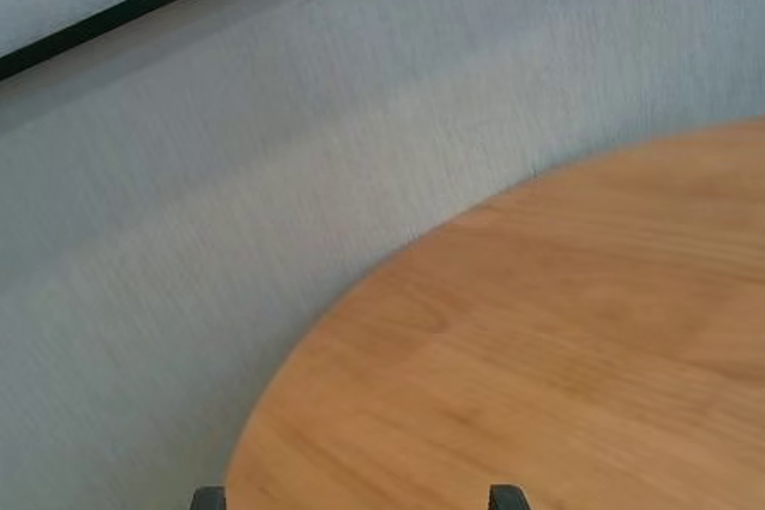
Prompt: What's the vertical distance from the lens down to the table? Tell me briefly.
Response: The camera is at 0.256 m.

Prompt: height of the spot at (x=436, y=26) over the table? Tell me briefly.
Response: Its height is 0.150 m.

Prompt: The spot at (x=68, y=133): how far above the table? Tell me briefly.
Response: Its height is 0.196 m.

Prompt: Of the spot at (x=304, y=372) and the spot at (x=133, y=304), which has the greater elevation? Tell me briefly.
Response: It's the spot at (x=133, y=304).

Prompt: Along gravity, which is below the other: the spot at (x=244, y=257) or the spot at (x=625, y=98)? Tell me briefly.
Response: It's the spot at (x=625, y=98).

